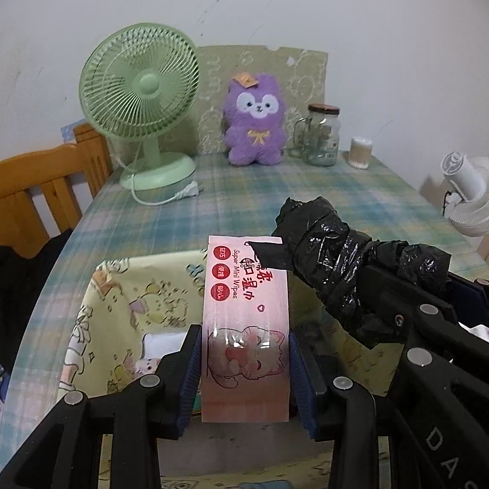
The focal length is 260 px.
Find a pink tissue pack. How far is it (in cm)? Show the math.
Location: (245, 313)
Edges: (202, 329), (288, 329)
Size in the image = 288 - 202 = 86 px
Actual size ≈ 3.9 cm
Depth = focal length × actual size / size in the image = 260 × 3.9 / 86 = 11.8 cm
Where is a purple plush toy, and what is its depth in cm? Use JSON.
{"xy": [255, 136], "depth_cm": 50.4}
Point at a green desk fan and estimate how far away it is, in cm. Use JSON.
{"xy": [140, 77], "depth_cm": 30.2}
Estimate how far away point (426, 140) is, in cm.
62.6
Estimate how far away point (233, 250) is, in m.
0.13
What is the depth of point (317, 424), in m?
0.06
